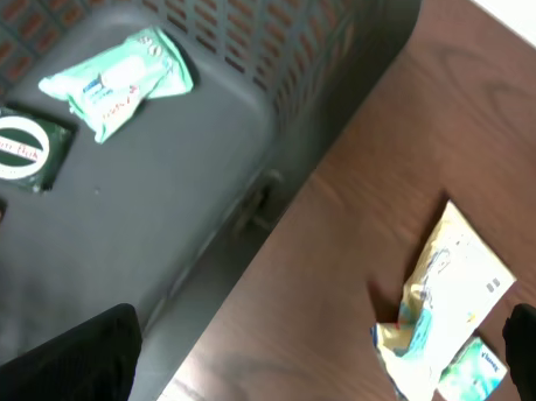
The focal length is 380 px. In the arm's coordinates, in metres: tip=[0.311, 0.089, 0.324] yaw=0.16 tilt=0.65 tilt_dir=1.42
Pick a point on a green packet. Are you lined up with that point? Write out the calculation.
Green packet: at (136, 71)
Spot straight below the gripper: (248, 270)
Error right in the picture ~ -0.116 m
Error up in the picture ~ 0.189 m
Picture right, in the arm's axes = (cos(yaw), sin(yaw)) = (cos(0.16), sin(0.16)) = (0.987, 0.159)
Picture up, in the arm's axes = (-sin(yaw), cos(yaw)) = (-0.159, 0.987)
Move = error right * picture right + error up * picture up = -0.116 * (0.987, 0.159) + 0.189 * (-0.159, 0.987) = (-0.145, 0.168) m
New position = tip + move = (0.311, 0.089) + (-0.145, 0.168) = (0.166, 0.257) m
Distance to move = sqrt((-0.145)**2 + 0.168**2) = 0.222 m
Lined up (within 0.02 m)? 0.222 >= 0.02, so no
